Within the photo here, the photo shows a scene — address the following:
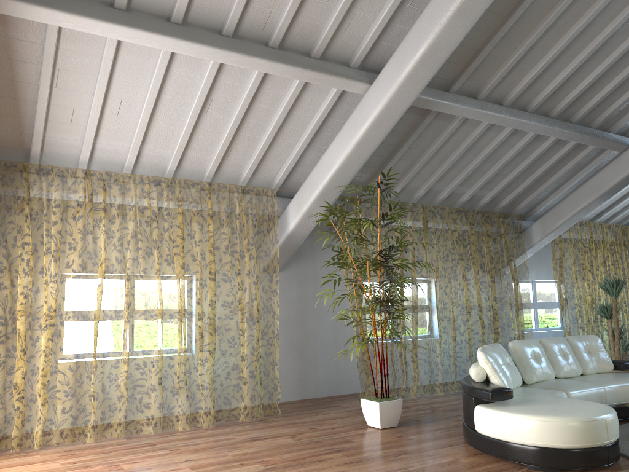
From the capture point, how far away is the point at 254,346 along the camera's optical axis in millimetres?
10933

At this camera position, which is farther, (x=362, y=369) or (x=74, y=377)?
(x=74, y=377)

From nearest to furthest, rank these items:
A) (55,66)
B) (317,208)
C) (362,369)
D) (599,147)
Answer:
1. (55,66)
2. (317,208)
3. (599,147)
4. (362,369)

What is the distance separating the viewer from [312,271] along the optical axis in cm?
748

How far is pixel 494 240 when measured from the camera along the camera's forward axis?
13.0 m

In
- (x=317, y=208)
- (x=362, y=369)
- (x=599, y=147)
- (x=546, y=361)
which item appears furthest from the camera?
(x=362, y=369)

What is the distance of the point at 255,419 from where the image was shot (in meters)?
10.2

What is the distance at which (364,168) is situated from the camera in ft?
22.0

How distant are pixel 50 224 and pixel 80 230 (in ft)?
2.34

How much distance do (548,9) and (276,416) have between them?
504 cm

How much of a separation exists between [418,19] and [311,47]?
975 millimetres

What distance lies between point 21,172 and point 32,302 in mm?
2996

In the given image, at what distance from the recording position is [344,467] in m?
4.00

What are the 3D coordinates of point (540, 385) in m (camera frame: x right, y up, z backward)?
(2.17, -1.43, -5.23)

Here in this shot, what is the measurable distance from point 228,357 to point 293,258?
479 centimetres

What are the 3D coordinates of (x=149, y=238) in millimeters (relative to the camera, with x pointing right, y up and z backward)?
(-3616, -47, -11942)

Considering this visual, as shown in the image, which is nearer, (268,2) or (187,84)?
(268,2)

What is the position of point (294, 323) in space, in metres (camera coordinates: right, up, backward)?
(-0.27, -1.16, -7.23)

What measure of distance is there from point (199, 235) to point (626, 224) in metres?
8.61

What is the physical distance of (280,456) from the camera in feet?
14.3

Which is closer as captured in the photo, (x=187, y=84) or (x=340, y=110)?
(x=187, y=84)

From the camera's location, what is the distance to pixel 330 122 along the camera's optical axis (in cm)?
584

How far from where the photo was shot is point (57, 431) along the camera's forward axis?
1134 centimetres
